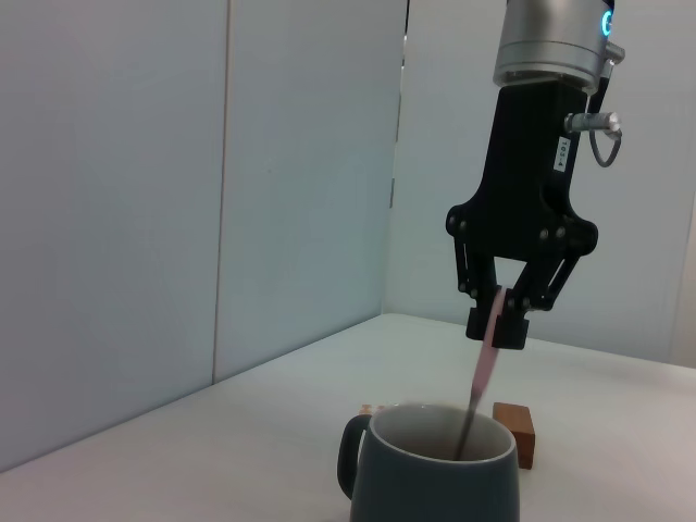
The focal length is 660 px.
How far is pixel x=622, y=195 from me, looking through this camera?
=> 846 mm
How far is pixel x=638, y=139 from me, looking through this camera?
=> 830 mm
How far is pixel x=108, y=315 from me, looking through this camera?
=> 529 mm
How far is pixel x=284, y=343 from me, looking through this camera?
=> 761 mm
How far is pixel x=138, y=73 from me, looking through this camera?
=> 522 mm
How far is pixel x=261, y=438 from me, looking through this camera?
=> 543 mm
